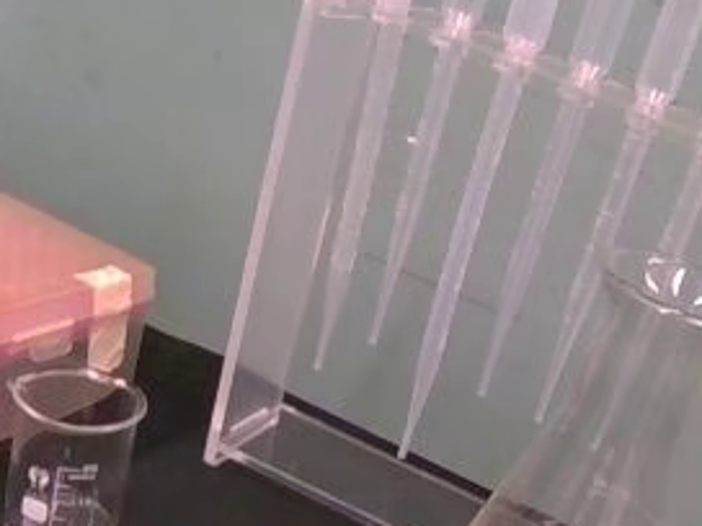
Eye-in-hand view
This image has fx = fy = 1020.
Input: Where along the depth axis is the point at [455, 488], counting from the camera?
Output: Approximately 41.1 centimetres.
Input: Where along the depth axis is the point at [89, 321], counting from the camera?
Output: Approximately 39.8 centimetres.
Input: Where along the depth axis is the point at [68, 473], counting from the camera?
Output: Approximately 32.5 centimetres.
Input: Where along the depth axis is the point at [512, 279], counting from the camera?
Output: Approximately 35.5 centimetres.
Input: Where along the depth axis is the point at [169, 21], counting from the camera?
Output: Approximately 77.8 centimetres.
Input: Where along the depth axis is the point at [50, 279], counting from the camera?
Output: Approximately 39.3 centimetres.
